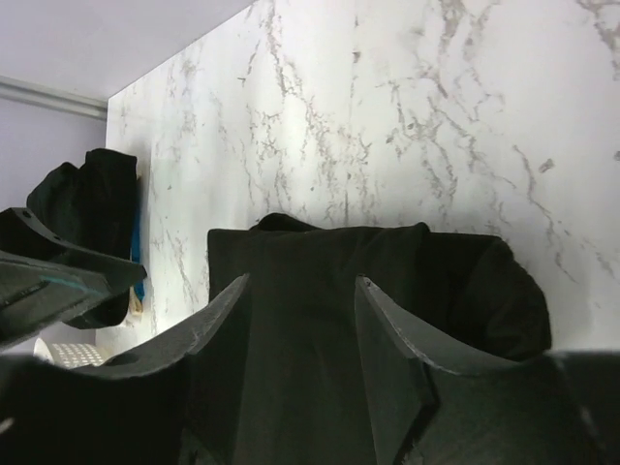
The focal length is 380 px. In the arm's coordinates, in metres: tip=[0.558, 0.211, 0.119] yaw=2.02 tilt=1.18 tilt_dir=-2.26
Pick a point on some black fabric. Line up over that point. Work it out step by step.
Black fabric: at (87, 203)
Spot straight below the gripper: (397, 284)
Gap right in the picture ≈ -0.436 m
Gap up in the picture ≈ 0.104 m
Picture right, in the arm's axes = (cos(yaw), sin(yaw)) = (cos(2.02), sin(2.02)) = (-0.434, 0.901)
Picture up, in the arm's axes = (-sin(yaw), cos(yaw)) = (-0.901, -0.434)
Move = gap right × picture right + gap up × picture up = -0.436 × (-0.434, 0.901) + 0.104 × (-0.901, -0.434) = (0.096, -0.438) m
New position = tip + move = (0.558, 0.211) + (0.096, -0.438) = (0.654, -0.227) m
Length of the move = √(0.096² + (-0.438)²) = 0.448 m
Lined up to begin with (within 0.02 m)? 0.448 ≥ 0.02, so no
